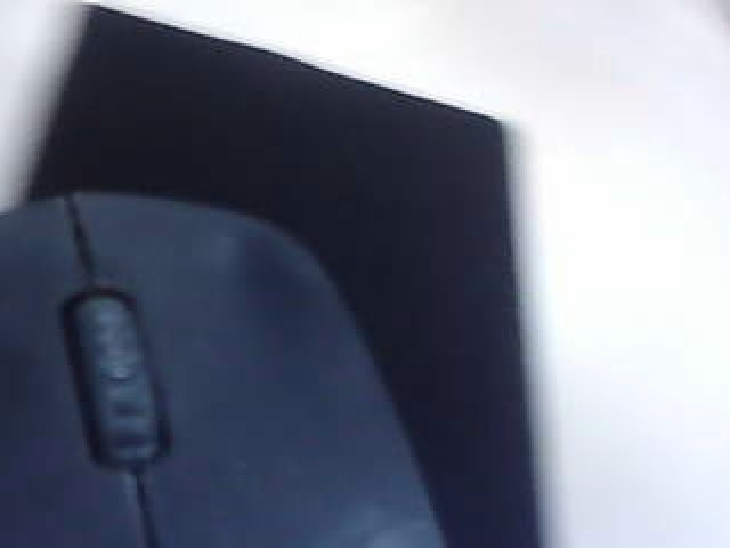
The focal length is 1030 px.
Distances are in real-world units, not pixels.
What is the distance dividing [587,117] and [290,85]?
132 mm

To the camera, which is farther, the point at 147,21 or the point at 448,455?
the point at 147,21

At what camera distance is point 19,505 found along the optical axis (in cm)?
8.6

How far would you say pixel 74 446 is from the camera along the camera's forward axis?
90 mm

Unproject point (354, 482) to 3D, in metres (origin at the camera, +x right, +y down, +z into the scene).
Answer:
(-0.001, 0.020, 0.100)

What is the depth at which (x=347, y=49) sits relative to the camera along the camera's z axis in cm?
41.6

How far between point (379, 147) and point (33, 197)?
132 millimetres

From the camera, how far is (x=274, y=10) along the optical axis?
41.5 cm

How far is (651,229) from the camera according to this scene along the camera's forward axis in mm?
416

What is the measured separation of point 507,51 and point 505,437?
193mm

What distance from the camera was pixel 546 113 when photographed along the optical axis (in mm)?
437

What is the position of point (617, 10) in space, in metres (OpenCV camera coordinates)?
(0.118, -0.125, 0.503)

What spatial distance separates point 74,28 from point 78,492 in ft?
1.019

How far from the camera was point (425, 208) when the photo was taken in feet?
1.235

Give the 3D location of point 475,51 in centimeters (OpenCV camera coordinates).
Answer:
(4.7, -9.5, 44.5)

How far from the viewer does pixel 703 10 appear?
1.740 feet

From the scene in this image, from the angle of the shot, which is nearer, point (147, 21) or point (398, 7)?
point (147, 21)

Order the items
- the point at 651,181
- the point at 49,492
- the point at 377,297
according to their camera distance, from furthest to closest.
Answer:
the point at 651,181 → the point at 377,297 → the point at 49,492

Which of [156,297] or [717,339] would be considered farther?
[717,339]

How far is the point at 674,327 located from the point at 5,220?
0.319m

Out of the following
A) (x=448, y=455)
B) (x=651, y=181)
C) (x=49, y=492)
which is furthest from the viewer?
(x=651, y=181)

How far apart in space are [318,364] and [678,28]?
0.451m

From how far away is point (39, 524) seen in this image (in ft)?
0.281
